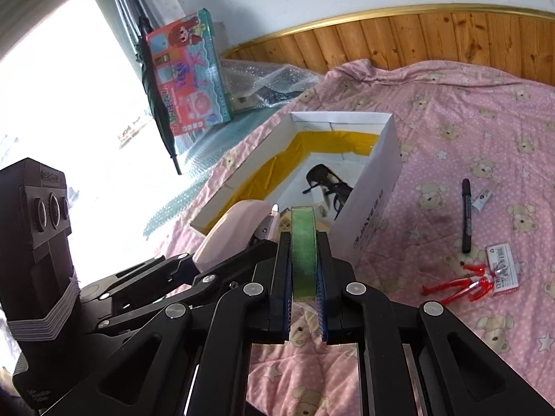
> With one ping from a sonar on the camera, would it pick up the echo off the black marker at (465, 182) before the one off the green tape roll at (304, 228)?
no
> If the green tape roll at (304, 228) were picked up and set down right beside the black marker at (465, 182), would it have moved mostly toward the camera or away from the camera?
away from the camera
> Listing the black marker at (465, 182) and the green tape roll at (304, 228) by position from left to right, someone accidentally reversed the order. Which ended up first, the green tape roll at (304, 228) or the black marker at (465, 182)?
the black marker
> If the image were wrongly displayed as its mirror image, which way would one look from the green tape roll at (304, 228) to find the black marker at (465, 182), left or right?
left
